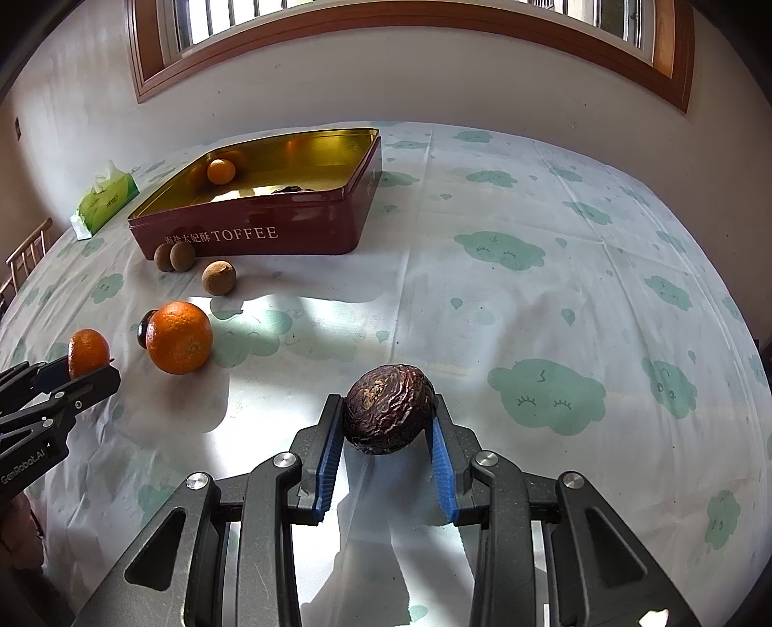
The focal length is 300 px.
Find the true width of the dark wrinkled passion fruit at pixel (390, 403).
Approximately 4cm

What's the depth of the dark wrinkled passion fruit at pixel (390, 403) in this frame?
Approximately 10cm

